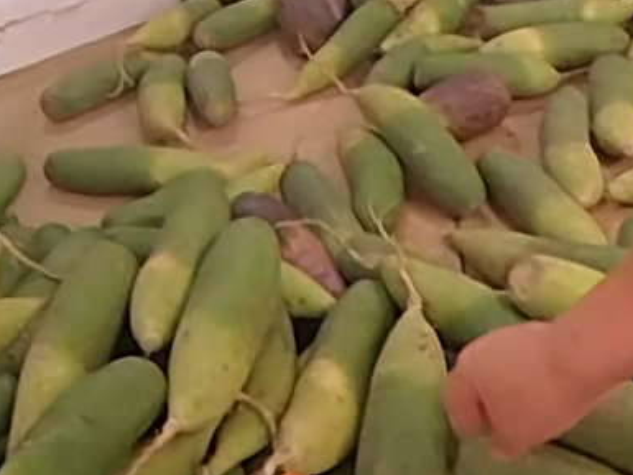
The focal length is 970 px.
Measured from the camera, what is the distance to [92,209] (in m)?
1.078

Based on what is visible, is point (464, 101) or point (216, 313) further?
point (464, 101)

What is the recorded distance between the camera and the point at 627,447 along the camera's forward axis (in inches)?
25.56

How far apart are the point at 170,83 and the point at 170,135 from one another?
0.304 feet

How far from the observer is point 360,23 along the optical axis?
4.237 ft

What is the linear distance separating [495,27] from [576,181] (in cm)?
37.8

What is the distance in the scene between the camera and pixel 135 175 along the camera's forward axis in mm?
1061

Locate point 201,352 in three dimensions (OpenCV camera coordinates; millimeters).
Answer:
(-80, 80, 674)

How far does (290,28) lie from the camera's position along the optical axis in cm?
131.5

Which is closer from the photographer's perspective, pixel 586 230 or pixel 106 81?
pixel 586 230

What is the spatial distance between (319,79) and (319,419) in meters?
0.630

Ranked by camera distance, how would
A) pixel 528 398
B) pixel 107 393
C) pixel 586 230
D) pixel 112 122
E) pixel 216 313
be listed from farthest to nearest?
pixel 112 122, pixel 586 230, pixel 216 313, pixel 107 393, pixel 528 398

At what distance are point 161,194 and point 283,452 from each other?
0.411 m

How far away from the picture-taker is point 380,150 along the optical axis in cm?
107.9

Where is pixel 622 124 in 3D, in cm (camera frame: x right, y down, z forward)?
(34.7, -13.0, 112.1)

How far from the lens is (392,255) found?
81.5cm

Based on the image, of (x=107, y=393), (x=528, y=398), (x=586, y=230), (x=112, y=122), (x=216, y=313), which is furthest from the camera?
(x=112, y=122)

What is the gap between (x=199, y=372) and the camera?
26.11 inches

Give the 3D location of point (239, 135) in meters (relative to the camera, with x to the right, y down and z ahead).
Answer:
(-0.093, -0.123, 1.160)

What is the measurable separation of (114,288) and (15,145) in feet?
1.749

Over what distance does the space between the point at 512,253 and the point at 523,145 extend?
30.6 centimetres

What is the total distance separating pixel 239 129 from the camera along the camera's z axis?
46.14 inches
